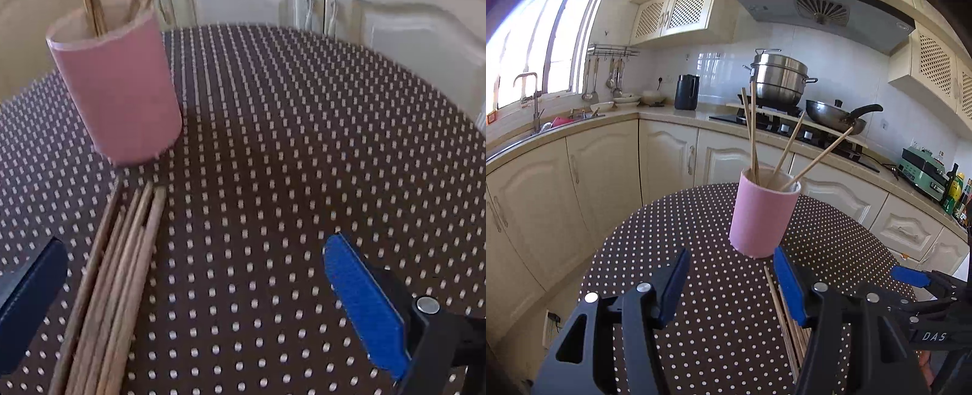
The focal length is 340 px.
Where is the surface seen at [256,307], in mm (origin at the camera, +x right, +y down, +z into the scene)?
(9, 64, 188)

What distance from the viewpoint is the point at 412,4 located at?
1.401 ft

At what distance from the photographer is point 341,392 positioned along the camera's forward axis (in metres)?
0.154

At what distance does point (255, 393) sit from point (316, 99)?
0.237 meters

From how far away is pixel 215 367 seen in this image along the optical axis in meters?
0.168

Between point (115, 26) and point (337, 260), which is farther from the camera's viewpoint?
point (115, 26)

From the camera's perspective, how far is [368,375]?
0.158 m

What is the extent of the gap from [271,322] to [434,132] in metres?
0.207

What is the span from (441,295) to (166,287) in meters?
0.170

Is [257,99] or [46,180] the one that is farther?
[257,99]

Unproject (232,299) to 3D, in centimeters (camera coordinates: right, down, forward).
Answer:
(-0.5, 6.0, 19.1)

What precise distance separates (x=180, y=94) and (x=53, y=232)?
0.566ft

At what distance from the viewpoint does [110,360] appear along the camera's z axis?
0.164 metres

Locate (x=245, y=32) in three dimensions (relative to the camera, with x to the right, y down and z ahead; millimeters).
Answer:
(7, -195, 367)

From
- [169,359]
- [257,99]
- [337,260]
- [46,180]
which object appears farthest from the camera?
[257,99]

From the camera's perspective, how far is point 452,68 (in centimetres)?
46.5

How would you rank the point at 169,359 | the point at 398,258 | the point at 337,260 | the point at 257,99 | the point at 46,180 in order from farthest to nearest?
the point at 257,99
the point at 46,180
the point at 398,258
the point at 169,359
the point at 337,260

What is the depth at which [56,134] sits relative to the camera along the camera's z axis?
28.0 centimetres

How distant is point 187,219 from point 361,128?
0.157m

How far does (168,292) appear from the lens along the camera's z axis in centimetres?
19.4

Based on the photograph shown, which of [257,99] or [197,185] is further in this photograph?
[257,99]

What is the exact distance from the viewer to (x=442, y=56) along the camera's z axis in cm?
46.1

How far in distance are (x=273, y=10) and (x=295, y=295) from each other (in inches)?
22.93
